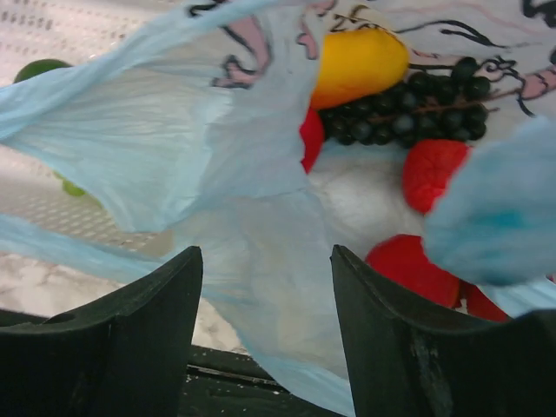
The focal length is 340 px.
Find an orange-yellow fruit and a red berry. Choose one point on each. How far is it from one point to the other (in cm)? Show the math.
Orange-yellow fruit: pixel (355, 61), depth ≈ 26.2 cm
Red berry: pixel (435, 174), depth ≈ 26.2 cm
Offset across the image ≈ 10.7 cm
Depth offset = 26.2 - 26.2 = 0.0 cm
Distance = sqrt(offset across the image^2 + depth offset^2) = sqrt(10.7^2 + 0.0^2) = 10.7 cm
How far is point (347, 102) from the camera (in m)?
0.292
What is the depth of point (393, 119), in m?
0.290
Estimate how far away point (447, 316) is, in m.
0.074
